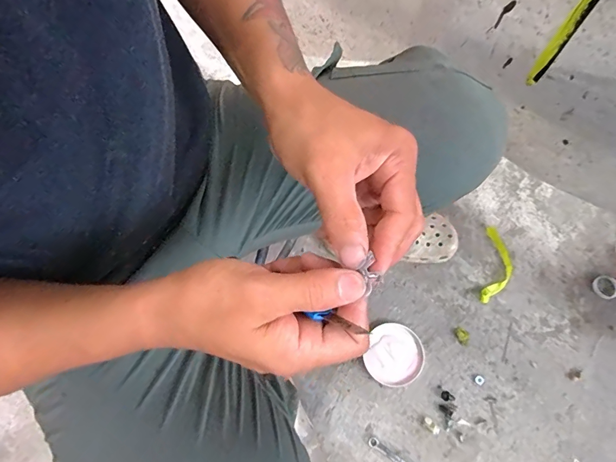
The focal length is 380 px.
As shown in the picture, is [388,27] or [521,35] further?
[388,27]

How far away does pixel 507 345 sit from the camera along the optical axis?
2.286 feet

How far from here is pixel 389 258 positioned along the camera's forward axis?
0.709 feet

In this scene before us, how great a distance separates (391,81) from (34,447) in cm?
78.3

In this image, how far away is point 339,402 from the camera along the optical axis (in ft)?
2.19

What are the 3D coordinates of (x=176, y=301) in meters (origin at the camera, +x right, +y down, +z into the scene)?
(-0.071, 0.038, 0.207)

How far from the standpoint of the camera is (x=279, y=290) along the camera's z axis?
199 mm

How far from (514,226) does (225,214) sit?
642mm

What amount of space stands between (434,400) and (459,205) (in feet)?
1.26

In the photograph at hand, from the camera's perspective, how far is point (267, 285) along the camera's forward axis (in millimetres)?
200

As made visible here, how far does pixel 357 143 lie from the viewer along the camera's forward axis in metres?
0.21

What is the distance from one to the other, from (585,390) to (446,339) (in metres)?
0.25

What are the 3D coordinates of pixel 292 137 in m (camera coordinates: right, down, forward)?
(-0.009, -0.052, 0.214)

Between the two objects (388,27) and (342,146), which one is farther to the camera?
(388,27)

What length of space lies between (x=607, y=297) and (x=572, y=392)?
18.9 cm

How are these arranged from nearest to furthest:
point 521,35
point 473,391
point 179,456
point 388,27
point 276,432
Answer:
point 179,456 → point 276,432 → point 521,35 → point 388,27 → point 473,391

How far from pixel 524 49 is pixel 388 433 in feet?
2.02

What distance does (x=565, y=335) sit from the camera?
699 mm

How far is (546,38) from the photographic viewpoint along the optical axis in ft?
1.51

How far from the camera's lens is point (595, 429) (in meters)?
0.65

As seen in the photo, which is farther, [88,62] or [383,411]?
[383,411]

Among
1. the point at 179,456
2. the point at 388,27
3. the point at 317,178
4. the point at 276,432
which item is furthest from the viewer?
the point at 388,27

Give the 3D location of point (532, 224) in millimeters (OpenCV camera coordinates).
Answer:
(454, -13, 774)
